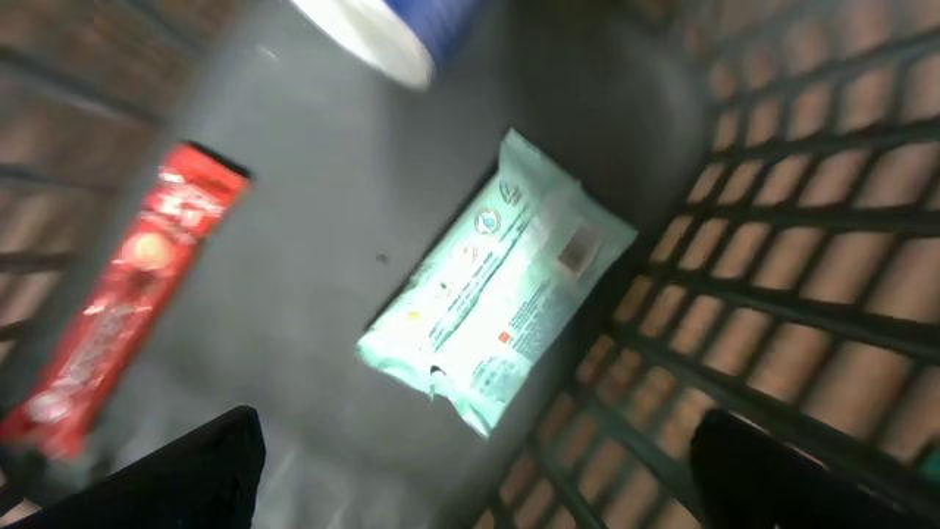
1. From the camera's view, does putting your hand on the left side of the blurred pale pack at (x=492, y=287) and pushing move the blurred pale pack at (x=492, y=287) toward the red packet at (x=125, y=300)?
no
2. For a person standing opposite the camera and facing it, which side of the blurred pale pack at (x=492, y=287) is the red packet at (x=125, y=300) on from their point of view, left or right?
right
